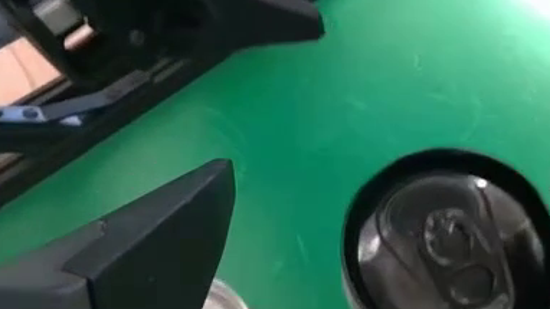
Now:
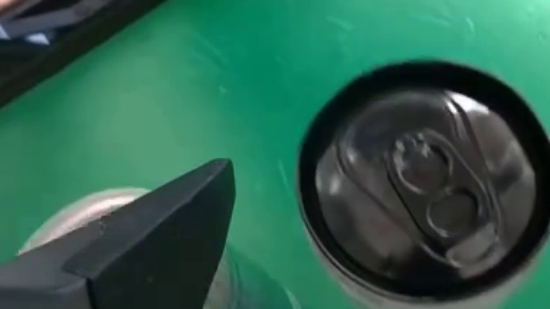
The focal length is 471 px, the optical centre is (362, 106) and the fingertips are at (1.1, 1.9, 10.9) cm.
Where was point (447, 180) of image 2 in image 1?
[468, 255]
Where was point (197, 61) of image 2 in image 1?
[219, 139]
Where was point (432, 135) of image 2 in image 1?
[458, 215]
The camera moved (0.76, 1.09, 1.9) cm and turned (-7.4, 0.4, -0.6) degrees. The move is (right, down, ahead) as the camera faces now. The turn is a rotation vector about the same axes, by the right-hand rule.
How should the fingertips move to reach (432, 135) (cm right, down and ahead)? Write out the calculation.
Match in image 1: (458, 215)
Lens distortion: small
Without the rotation = (458, 215) rotated by (7.4, -0.4, 0.6) degrees = (452, 153)
Shift in x = 452 − 432 = 20 px
Pixels from centre = 452 − 362 = 90 px
Depth = (focal length × move right − pixels from centre × move ahead) ÷ shift = (471 × 0.76 − 90 × 1.9) ÷ 20 = (357.96 − 171) ÷ 20 = 186.96 ÷ 20 = 9.3 cm
Right of the camera = (x − centre x) × depth ÷ focal length = (432 − 362) × 9.3 ÷ 471 = 1.4 cm
Down from the camera = (y − centre y) × depth ÷ focal length = (135 − 106) × 9.3 ÷ 471 = 0.6 cm
From the fingertips = (right, down, depth) − fingertips = (1.4, 0.6, 9.3) − (1.1, 1.9, 10.9) = (0.3, -1.3, -1.6) cm
Between the fingers? maybe
